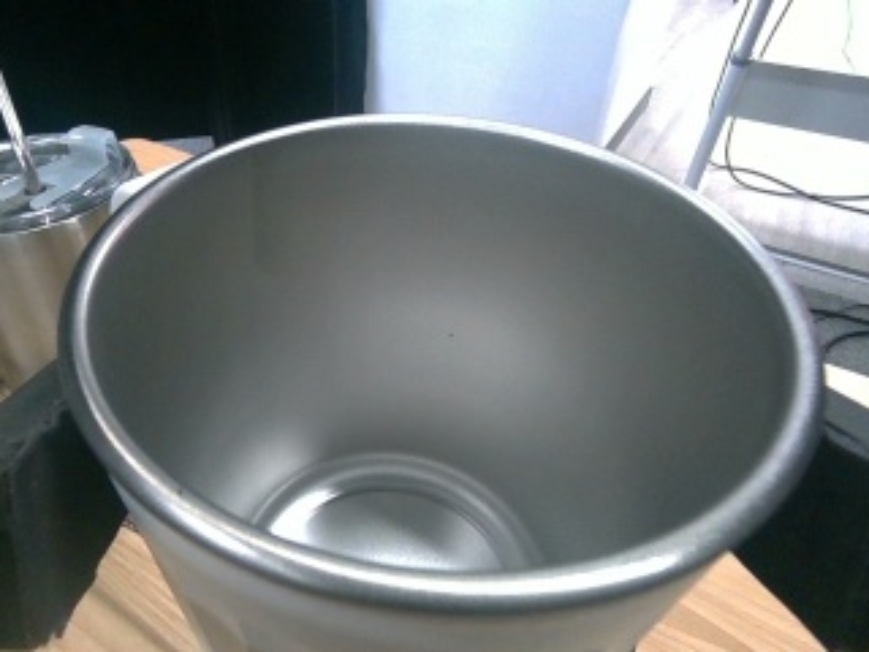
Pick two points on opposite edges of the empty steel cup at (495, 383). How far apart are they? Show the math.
Actual size ≈ 7.9 cm
Opposite edges: (66, 383), (818, 383)
Size in the image = 818 − 66 = 752 px
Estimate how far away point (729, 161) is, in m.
1.920
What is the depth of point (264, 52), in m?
1.505
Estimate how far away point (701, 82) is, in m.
2.410
